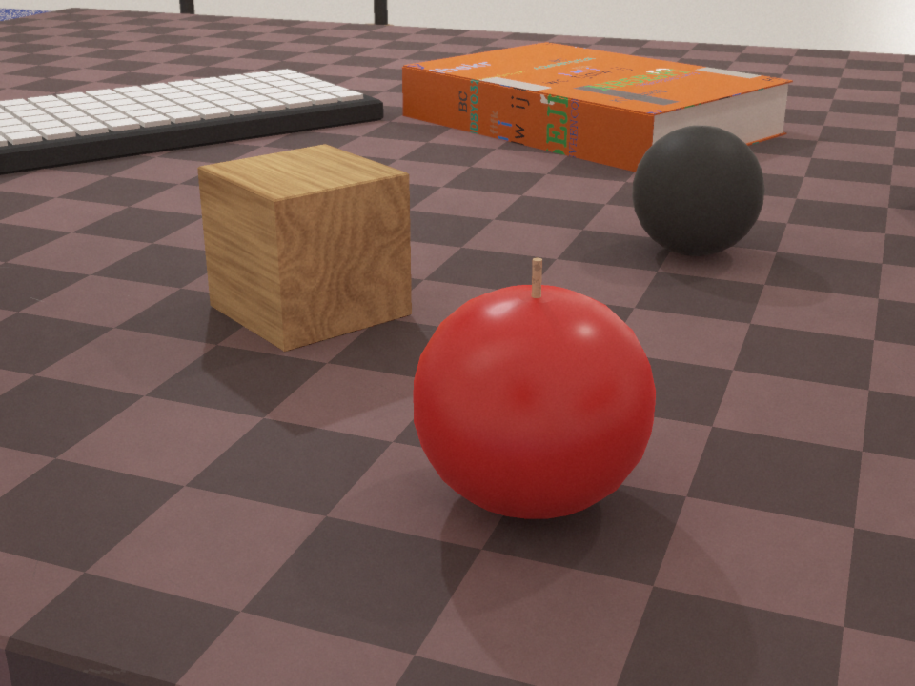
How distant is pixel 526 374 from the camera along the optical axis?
0.275 meters

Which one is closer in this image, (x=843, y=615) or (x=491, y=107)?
(x=843, y=615)

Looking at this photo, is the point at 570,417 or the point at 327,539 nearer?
the point at 570,417

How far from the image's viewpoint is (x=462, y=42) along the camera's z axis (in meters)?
1.054

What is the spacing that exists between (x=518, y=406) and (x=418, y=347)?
142 mm

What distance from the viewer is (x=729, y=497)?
31.7cm

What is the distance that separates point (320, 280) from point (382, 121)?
0.365 m

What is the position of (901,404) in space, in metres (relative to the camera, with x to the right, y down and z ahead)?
(0.145, 0.020, 0.370)

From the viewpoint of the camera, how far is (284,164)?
428 millimetres

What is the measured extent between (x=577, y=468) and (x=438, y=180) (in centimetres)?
36.2

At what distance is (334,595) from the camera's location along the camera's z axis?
276 mm

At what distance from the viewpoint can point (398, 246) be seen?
425mm

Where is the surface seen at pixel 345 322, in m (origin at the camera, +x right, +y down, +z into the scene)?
(-0.042, -0.008, 0.421)

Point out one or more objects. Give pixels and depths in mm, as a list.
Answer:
- book (589, 100): 648 mm
- block (307, 243): 399 mm

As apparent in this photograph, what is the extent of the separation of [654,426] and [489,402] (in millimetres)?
97

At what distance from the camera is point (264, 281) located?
40.6cm

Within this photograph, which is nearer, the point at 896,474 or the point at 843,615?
the point at 843,615

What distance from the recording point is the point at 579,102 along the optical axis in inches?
25.57
